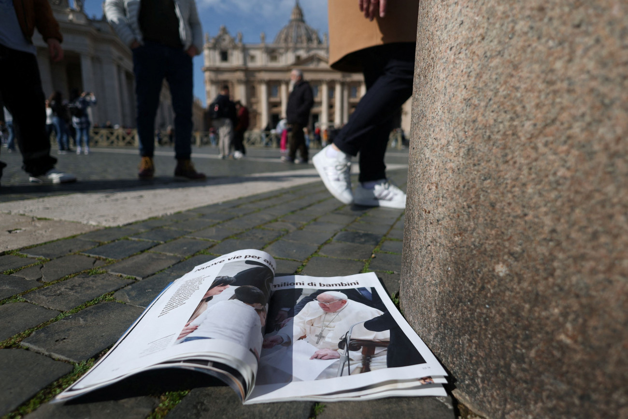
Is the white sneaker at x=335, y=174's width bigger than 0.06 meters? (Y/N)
Y
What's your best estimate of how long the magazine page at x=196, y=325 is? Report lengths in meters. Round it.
approximately 0.28 meters
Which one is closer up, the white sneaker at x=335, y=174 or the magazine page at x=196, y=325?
the magazine page
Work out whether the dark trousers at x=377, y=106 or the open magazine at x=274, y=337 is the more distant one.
the dark trousers
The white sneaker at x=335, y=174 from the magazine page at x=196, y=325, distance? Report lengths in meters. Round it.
approximately 0.86 meters
